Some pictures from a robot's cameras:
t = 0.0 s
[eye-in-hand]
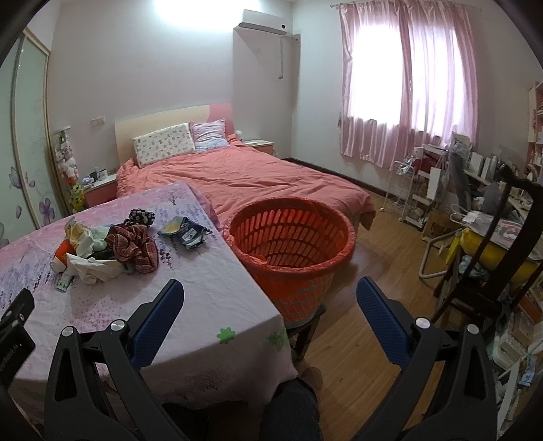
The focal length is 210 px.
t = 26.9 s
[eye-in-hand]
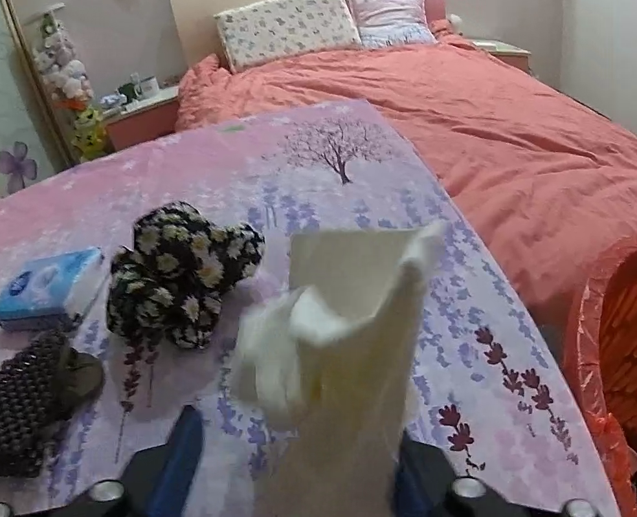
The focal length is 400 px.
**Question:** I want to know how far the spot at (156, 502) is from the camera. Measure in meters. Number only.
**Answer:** 0.07

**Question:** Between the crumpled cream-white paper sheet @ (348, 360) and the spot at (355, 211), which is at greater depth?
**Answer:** spot at (355, 211)

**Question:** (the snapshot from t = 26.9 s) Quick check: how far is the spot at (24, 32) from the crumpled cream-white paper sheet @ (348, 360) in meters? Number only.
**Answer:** 2.42

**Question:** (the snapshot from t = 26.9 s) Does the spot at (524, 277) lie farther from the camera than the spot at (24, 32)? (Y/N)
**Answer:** N

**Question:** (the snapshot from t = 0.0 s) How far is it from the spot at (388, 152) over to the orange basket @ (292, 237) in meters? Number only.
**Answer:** 2.05

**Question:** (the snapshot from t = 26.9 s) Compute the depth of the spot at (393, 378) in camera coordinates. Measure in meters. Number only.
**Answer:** 0.08

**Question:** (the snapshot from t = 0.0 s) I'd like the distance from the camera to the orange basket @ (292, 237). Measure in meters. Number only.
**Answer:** 0.58

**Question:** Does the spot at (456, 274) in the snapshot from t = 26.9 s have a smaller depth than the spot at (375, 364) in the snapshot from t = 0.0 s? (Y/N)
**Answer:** Y

